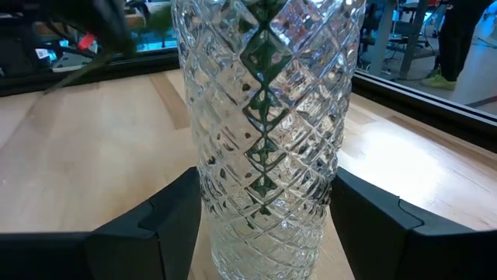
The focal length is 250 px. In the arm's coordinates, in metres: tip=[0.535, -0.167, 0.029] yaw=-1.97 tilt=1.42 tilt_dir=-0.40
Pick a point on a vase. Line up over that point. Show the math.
Vase: at (268, 50)
Where the gripper would land: (269, 245)
Gap right in the picture ≈ -0.004 m
Gap up in the picture ≈ -0.023 m (as if seen from straight overhead; perspective puts the point's pixel above the landing spot)
Picture right, in the arm's axes = (cos(yaw), sin(yaw)) = (cos(-1.97), sin(-1.97)) = (-0.389, -0.921)
Picture up, in the arm's axes = (-sin(yaw), cos(yaw)) = (0.921, -0.389)
Move = gap right × picture right + gap up × picture up = -0.004 × (-0.389, -0.921) + (-0.023) × (0.921, -0.389) = (-0.020, 0.013) m
Goal = tip + move = (0.535, -0.167) + (-0.020, 0.013) = (0.515, -0.154) m
Distance to move = √((-0.020)² + 0.013²) = 0.024 m
Already lined up (within 0.02 m)? 0.024 ≥ 0.02, so no
